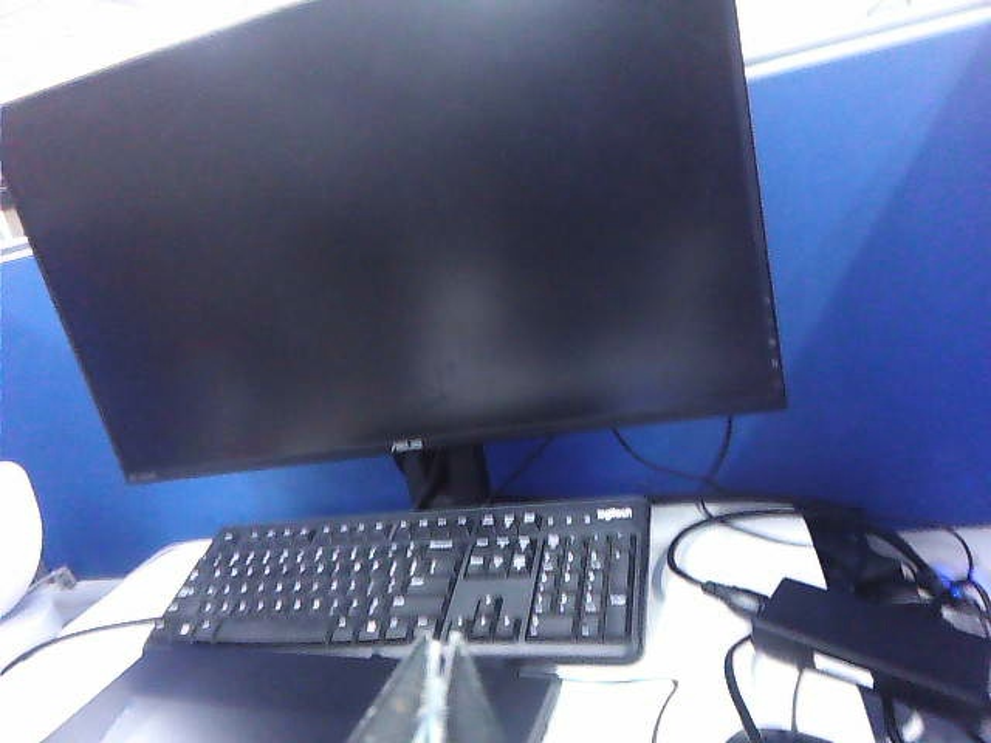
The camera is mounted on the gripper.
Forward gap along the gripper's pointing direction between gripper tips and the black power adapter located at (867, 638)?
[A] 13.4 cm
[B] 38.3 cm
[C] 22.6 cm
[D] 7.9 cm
C
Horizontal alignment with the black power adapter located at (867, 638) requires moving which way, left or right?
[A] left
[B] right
B
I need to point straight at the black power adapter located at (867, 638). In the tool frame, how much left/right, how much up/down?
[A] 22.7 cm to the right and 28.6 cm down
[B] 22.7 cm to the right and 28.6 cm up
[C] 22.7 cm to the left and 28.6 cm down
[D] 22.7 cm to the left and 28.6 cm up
A
